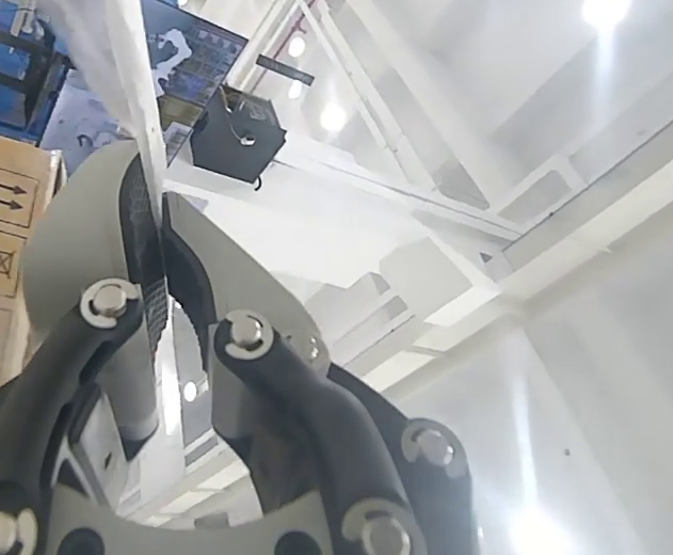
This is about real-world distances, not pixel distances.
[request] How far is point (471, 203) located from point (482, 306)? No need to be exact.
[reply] 1.0 m.
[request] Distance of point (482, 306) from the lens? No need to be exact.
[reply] 5.5 m.
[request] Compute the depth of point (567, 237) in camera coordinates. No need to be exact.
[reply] 5.0 m.
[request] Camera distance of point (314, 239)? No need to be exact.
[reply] 5.1 m.
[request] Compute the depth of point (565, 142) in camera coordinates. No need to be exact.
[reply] 4.8 m.
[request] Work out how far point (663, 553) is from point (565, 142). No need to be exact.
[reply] 3.2 m.
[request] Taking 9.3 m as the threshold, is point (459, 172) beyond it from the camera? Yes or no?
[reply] No.
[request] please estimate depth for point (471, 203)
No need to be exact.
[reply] 5.3 m.
